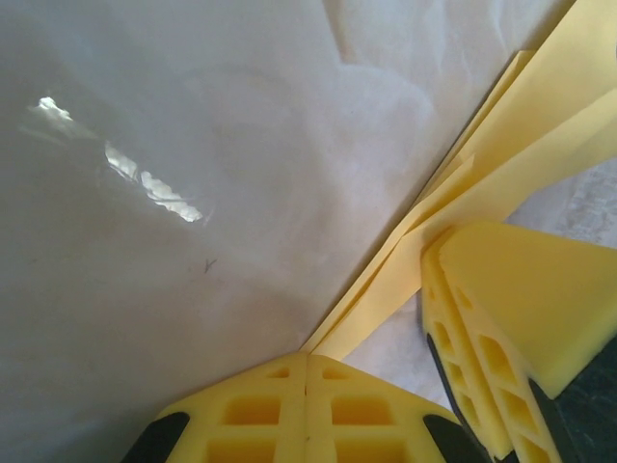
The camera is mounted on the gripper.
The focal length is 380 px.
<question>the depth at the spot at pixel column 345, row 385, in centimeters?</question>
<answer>7.4 centimeters</answer>
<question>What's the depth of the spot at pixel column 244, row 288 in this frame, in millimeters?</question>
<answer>71 millimeters</answer>
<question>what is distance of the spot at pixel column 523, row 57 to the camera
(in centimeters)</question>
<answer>10.4 centimeters</answer>
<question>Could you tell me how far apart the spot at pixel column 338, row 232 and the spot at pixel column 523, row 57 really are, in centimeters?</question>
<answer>7.5 centimeters</answer>
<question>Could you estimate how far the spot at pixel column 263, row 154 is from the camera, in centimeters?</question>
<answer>6.1 centimeters</answer>
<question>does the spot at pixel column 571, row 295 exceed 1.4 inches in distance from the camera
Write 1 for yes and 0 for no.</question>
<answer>1</answer>
